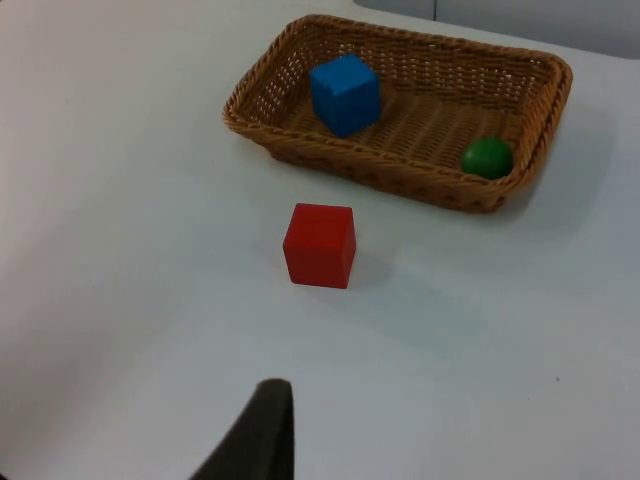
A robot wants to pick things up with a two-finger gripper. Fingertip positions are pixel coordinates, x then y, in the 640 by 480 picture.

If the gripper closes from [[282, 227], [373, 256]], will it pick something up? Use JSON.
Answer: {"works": true}

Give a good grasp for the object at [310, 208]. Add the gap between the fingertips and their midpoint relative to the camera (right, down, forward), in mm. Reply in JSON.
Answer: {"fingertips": [[277, 252], [365, 259]], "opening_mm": 74, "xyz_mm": [1, -1, 497]}

